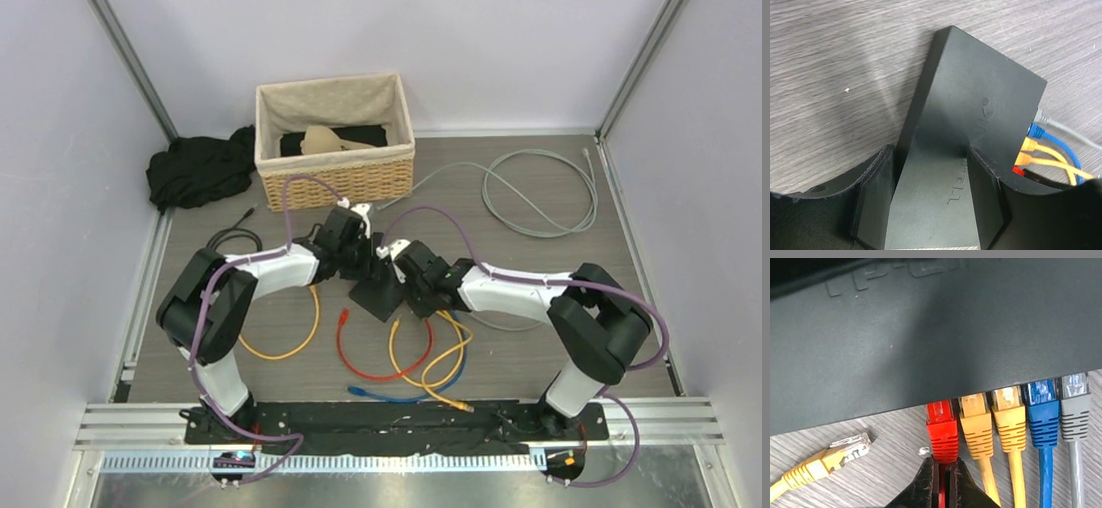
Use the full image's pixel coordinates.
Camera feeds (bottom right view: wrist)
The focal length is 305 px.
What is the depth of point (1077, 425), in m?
0.133
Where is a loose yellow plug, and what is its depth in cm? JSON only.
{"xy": [850, 448], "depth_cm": 14.2}
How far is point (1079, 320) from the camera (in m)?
0.107
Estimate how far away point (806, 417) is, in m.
0.117
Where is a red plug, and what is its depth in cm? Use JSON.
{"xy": [942, 428], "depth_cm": 12.8}
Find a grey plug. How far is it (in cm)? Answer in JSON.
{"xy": [1075, 409], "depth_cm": 12.8}
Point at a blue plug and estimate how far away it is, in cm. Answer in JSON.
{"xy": [1042, 417], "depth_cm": 12.9}
